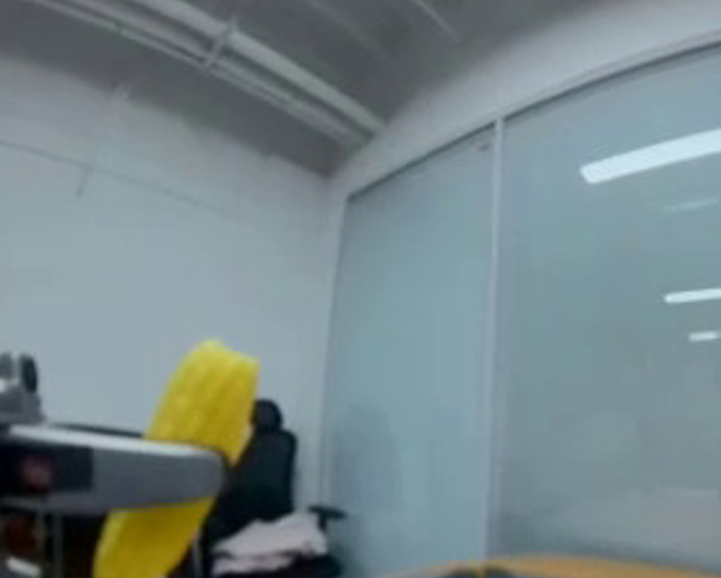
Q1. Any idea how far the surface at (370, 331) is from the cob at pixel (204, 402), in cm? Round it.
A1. About 169 centimetres.

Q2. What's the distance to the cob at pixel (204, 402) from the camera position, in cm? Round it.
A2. About 19 centimetres.

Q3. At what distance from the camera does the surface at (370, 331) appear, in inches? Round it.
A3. About 74 inches.

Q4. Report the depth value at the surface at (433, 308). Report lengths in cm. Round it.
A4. About 158 centimetres.

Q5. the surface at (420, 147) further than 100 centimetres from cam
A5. Yes.

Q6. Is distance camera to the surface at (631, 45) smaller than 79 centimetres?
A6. No.

